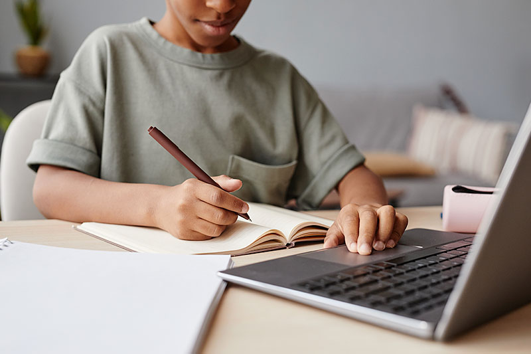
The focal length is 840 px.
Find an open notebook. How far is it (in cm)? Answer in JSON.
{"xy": [229, 242], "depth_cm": 87.7}
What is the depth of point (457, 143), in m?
2.96
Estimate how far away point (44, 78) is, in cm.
298.6
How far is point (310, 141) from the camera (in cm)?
126.9
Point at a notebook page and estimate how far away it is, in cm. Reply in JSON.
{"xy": [174, 244], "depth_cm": 87.0}
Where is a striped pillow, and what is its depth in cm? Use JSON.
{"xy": [460, 143], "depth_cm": 294.3}
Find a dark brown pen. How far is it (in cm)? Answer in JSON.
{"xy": [184, 160], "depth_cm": 89.9}
